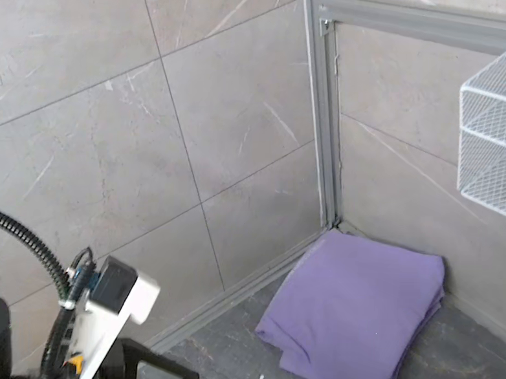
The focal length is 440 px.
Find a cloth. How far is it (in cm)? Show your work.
Location: (360, 295)
Opposite edges: (289, 275), (412, 339)
Span in pixels = sqrt((412 - 289)**2 + (339 - 275)**2) = 139 px
Real span ~ 21.9 cm
Depth = focal length * real span / span in pixels = 440 * 21.9 / 139 = 69.3 cm
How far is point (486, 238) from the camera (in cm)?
63.4
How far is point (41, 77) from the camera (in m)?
0.570
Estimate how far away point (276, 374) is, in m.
0.696
